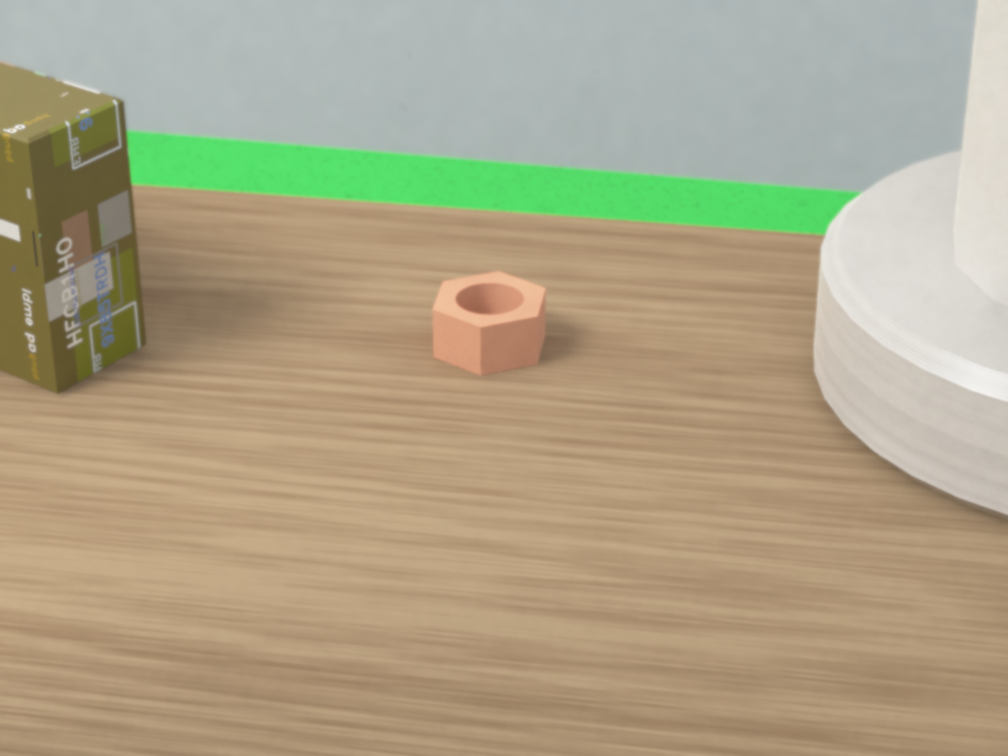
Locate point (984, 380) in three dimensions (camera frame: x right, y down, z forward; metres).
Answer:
(0.102, 0.000, 0.476)

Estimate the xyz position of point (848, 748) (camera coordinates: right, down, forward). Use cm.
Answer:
(6.5, 7.0, 42.2)

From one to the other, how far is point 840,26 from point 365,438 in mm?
475

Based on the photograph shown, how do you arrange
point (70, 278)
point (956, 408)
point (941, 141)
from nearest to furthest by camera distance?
point (956, 408) < point (70, 278) < point (941, 141)

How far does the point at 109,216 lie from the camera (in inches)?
21.01

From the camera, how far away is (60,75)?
40.20 inches

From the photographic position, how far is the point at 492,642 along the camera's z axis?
45.2cm

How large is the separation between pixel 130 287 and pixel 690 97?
0.460m

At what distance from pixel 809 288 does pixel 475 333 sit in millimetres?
98

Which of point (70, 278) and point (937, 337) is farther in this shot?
point (70, 278)

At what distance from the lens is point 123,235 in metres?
0.540

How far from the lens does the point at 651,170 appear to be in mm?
984

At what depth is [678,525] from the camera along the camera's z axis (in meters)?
0.488

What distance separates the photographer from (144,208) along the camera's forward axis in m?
0.628

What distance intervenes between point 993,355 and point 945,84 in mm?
476

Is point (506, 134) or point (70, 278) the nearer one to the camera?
point (70, 278)

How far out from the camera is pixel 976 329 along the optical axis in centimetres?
49.2
